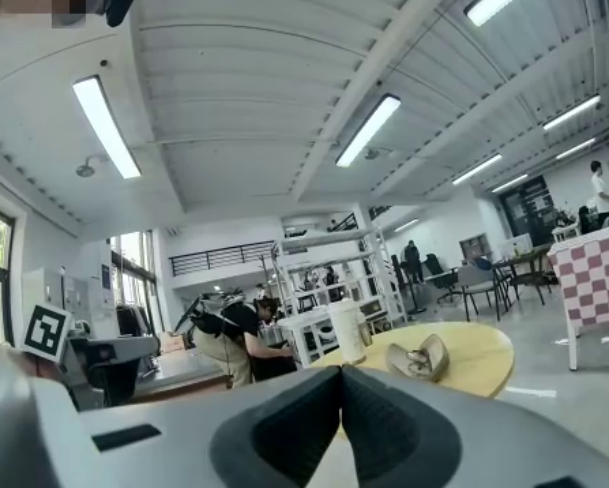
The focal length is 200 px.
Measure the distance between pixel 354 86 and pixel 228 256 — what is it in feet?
23.563

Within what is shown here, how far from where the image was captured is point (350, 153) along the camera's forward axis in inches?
97.26

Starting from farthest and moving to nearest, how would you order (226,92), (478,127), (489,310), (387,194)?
1. (387,194)
2. (478,127)
3. (489,310)
4. (226,92)

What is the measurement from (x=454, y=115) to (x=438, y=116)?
295mm

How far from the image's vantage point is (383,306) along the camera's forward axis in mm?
2725

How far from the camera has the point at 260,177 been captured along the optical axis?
3.265 m

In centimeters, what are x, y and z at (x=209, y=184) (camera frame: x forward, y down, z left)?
(306.8, -91.0, 146.2)

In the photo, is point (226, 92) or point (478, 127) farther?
point (478, 127)

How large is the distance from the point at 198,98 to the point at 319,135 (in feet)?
4.885

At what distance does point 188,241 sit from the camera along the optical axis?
778.8 cm

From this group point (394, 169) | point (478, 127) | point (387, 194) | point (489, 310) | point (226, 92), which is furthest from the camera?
point (387, 194)

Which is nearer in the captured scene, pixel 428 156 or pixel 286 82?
pixel 286 82

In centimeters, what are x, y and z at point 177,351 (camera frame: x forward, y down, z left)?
(550.3, 314.4, 402.2)

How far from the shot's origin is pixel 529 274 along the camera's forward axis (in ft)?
5.675

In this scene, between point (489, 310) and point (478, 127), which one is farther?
point (478, 127)

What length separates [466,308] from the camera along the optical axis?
214.0 centimetres

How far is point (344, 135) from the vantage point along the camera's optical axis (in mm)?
2664

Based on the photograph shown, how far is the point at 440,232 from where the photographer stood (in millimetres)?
4418

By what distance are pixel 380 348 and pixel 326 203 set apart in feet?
12.214

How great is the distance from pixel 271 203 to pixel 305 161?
3.557 ft

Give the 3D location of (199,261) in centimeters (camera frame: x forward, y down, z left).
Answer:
(767.7, 58.9, 404.1)

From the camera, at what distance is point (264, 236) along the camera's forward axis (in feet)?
26.517

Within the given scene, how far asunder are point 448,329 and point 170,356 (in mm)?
6434
